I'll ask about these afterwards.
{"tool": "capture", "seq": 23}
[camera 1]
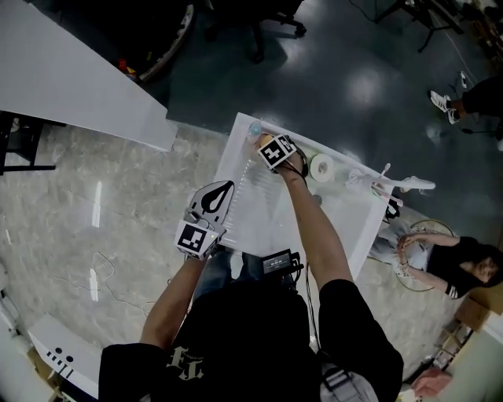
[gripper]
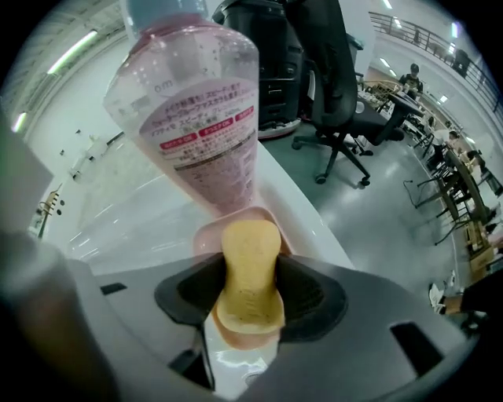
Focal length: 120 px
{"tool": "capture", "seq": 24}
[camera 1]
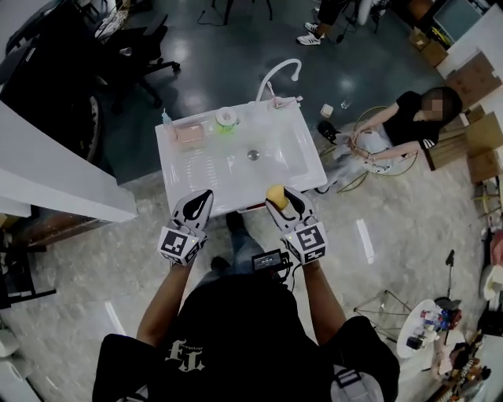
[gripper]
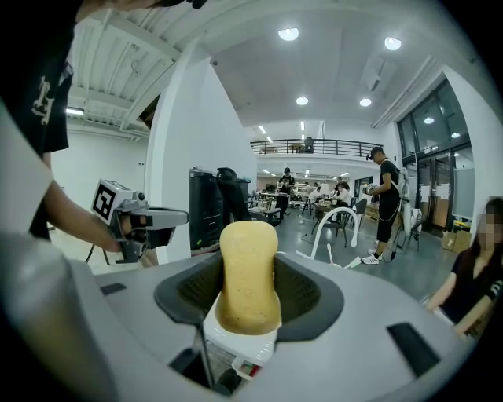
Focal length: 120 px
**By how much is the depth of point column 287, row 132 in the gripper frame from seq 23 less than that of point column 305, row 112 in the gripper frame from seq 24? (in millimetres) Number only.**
4005

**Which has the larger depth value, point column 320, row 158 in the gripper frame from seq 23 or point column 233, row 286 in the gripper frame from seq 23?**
point column 320, row 158 in the gripper frame from seq 23

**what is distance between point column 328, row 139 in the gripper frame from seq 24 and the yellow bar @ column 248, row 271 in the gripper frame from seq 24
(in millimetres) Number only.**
6978

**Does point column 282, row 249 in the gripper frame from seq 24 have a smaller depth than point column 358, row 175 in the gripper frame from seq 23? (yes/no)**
No

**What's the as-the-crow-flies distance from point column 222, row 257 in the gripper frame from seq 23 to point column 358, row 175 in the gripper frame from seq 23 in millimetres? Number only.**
1166

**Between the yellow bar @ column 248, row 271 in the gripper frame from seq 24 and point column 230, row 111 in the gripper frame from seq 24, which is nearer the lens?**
yellow bar @ column 248, row 271 in the gripper frame from seq 24

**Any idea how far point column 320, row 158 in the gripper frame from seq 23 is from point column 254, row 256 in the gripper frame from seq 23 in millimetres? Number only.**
1005

